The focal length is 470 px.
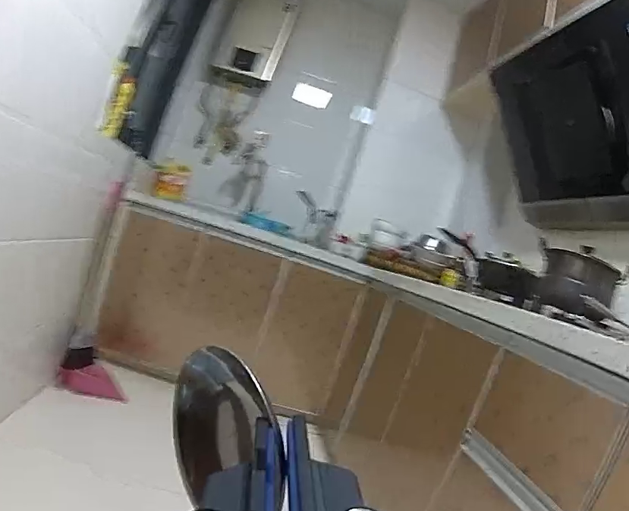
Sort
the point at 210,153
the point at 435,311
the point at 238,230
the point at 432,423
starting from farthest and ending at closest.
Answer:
1. the point at 210,153
2. the point at 238,230
3. the point at 435,311
4. the point at 432,423

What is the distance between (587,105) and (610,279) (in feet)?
1.870

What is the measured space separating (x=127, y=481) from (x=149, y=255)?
107.7 cm

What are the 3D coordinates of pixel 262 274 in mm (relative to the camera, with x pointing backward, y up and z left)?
(-2032, -83, 224)

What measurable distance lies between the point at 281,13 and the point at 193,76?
2.018ft

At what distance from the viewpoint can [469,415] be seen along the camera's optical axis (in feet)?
3.026

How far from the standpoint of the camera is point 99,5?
103.2cm

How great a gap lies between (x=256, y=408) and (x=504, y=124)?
1.906 m

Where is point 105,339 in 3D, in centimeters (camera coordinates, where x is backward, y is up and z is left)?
(-197.3, -36.9, 96.1)

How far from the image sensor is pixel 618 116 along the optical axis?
113.3 cm

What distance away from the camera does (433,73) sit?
7.522 ft

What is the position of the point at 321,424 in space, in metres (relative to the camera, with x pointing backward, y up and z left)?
(-2.012, -0.756, -0.036)

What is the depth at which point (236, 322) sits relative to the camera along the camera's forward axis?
2.029 metres

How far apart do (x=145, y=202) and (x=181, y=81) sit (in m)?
0.898

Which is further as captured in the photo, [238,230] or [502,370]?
[238,230]

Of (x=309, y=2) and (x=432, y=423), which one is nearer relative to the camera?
(x=432, y=423)

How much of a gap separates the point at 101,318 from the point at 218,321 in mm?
554

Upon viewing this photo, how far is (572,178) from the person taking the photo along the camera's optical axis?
1.429m

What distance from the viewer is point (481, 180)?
2.205 meters

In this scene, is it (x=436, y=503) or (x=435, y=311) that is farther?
(x=435, y=311)

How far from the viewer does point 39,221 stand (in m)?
1.139

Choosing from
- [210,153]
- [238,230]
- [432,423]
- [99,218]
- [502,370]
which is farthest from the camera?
[210,153]

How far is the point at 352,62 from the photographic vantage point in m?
2.541
